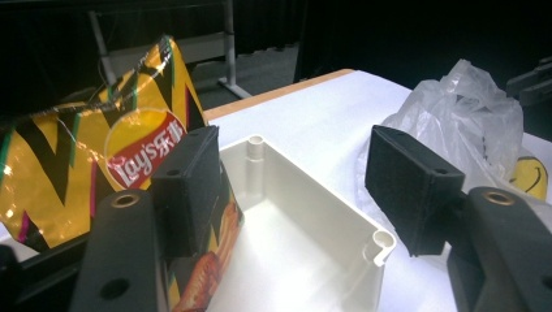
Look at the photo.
The distance between the lens and the surface at x=421, y=120 is 0.308 m.
Measured from the camera, the surface at x=232, y=281 is 0.275 m away.
The distance from the camera to the surface at x=275, y=204 is 0.350 m.
Between the surface at x=520, y=232 and the surface at x=309, y=91, the greater distance from the camera belongs to the surface at x=309, y=91.
Relative to the camera, the surface at x=535, y=267 sits at a depth of 0.052 m.
